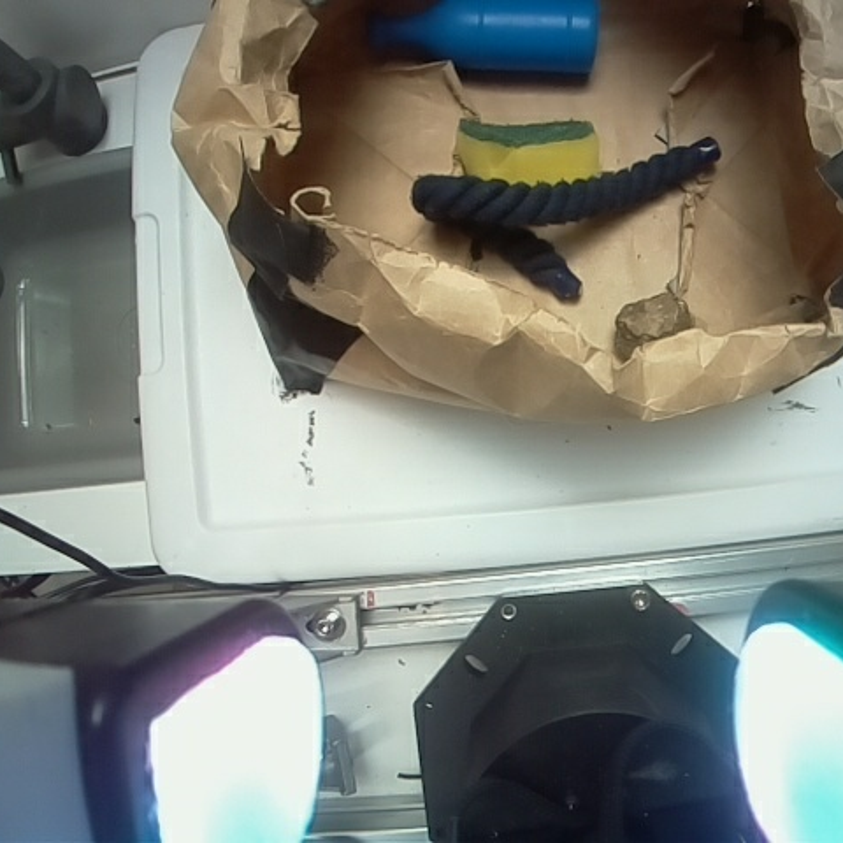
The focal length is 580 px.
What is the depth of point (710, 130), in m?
0.284
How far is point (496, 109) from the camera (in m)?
0.290
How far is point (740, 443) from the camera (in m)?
0.284
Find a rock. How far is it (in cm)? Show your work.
Pixel: (652, 320)
Edge pixels: (616, 336), (685, 303)
Size in the image = sqrt((685 - 616)^2 + (336 - 303)^2) = 76 px
Real size: about 3.5 cm
Depth = focal length * real size / size in the image = 580 * 3.5 / 76 = 26.7 cm
